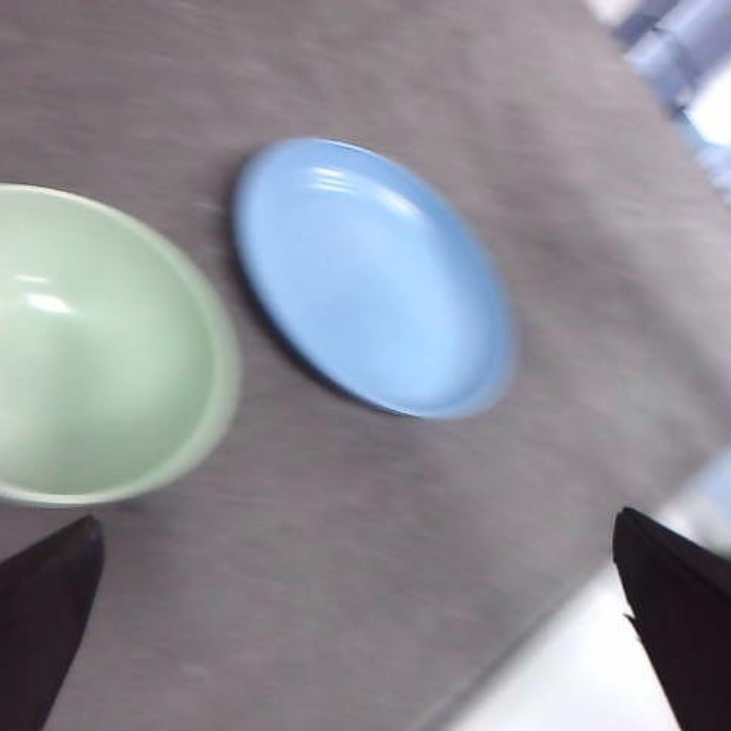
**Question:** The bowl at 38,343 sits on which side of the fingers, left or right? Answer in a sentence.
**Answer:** To bring the tool in line with the bowl at 38,343, nudge it left.

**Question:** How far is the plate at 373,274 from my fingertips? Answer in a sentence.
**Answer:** From the fingertips, the distance to the plate at 373,274 comes to 0.349 meters.

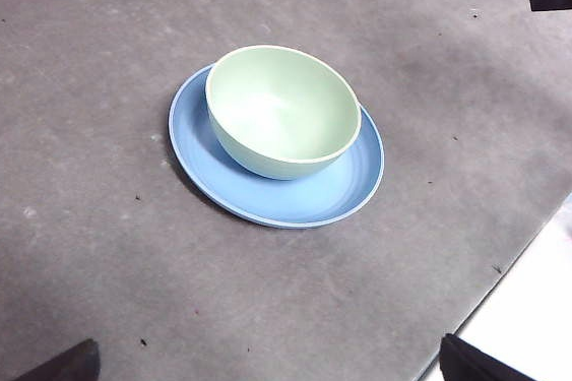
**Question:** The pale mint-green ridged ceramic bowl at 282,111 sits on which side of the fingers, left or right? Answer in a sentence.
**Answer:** To bring the tool in line with the pale mint-green ridged ceramic bowl at 282,111, nudge it right.

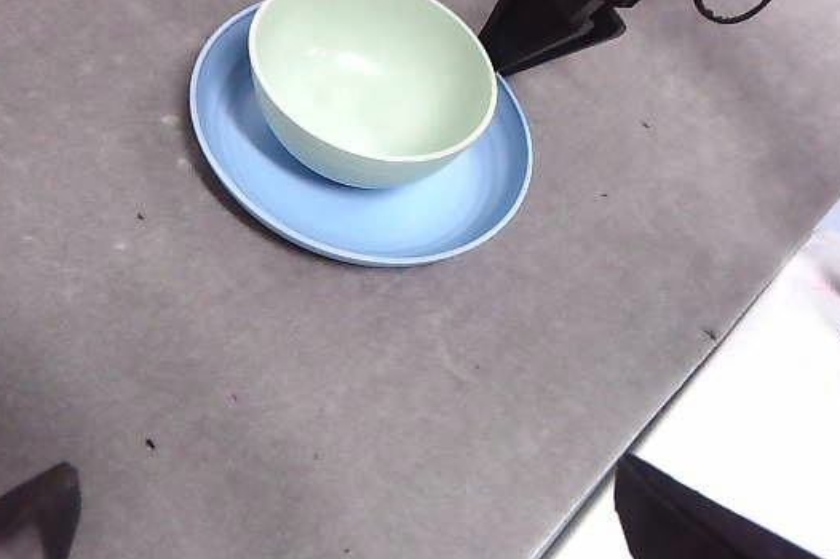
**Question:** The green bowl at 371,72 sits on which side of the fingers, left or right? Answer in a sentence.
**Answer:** To bring the tool in line with the green bowl at 371,72, nudge it right.

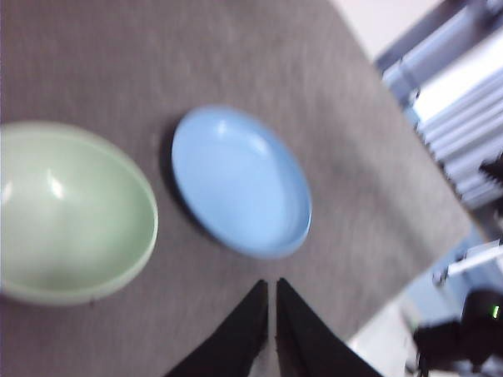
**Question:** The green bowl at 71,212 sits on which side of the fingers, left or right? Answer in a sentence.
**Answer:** To bring the tool in line with the green bowl at 71,212, nudge it left.

